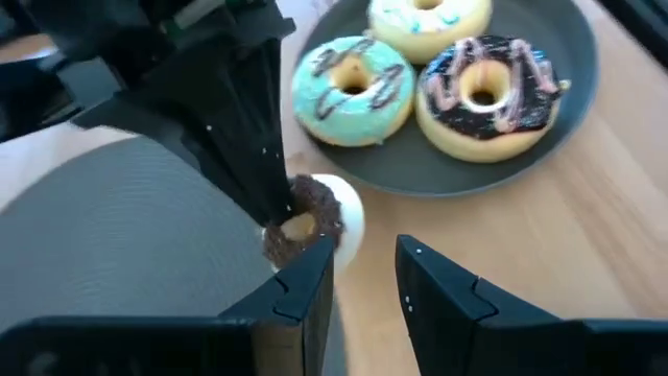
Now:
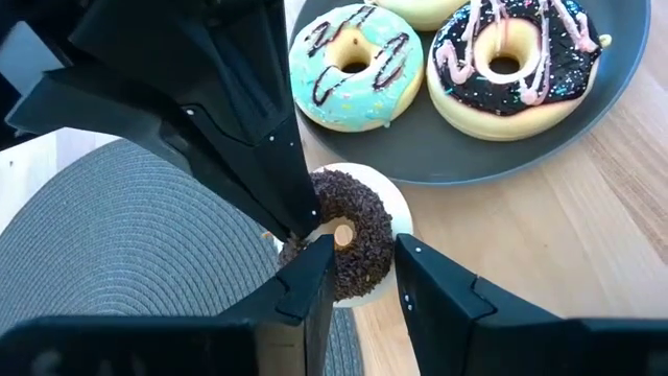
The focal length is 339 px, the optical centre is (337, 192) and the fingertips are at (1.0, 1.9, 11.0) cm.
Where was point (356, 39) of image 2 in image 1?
[356, 66]
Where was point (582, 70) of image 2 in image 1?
[545, 107]
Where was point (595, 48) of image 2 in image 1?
[556, 90]
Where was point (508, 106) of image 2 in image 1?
[485, 132]
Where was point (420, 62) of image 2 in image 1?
[411, 89]
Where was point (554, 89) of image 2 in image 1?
[523, 120]
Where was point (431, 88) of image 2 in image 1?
[420, 112]
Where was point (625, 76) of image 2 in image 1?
[580, 115]
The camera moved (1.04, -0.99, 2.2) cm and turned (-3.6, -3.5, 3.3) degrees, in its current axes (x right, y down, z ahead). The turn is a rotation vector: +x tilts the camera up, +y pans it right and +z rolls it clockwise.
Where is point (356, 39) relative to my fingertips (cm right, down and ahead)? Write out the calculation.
Match in image 1: (356, 66)
Lens distortion: small, but there's too little parallax to triangulate reliably
Depth by eye: about 20.2 cm
Right of the camera = (x - centre x) * depth / focal length = (356 - 337) * 20.2 / 339 = 1.1 cm
Down from the camera = (y - centre y) * depth / focal length = (39 - 192) * 20.2 / 339 = -9.1 cm
Offset = (right, down, depth) - fingertips = (1.1, -9.1, 20.2) - (1.0, 1.9, 11.0) = (0.1, -11.0, 9.2) cm
Would the fingertips close on that exact spot? no
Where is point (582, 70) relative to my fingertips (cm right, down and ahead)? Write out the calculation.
Match in image 1: (545, 107)
Lens distortion: small
Corrected for the turn = (545, 107) rotated by (3.6, 3.5, -3.3) degrees = (573, 67)
Shift in x = 573 - 582 = -9 px, too small to triangulate
Depth by eye: about 16.2 cm
Right of the camera: about 11.9 cm
Down from the camera: about -5.9 cm
Offset = (right, down, depth) - fingertips = (11.9, -5.9, 16.2) - (1.0, 1.9, 11.0) = (10.9, -7.8, 5.2) cm
Would the fingertips close on that exact spot? no
